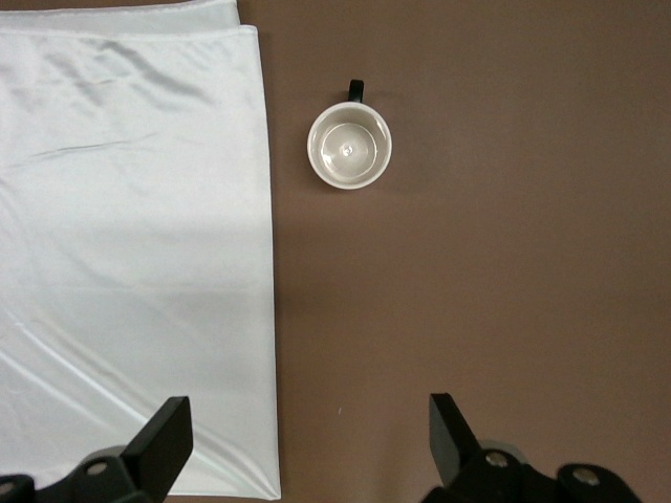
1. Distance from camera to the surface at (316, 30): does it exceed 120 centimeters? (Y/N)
N
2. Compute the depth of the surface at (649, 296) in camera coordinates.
56.1 centimeters
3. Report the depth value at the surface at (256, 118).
53.1 centimeters
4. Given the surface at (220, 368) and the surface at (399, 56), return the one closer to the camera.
the surface at (399, 56)
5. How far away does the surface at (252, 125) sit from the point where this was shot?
53.3 centimeters
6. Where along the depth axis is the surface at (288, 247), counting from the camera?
56.3 centimeters
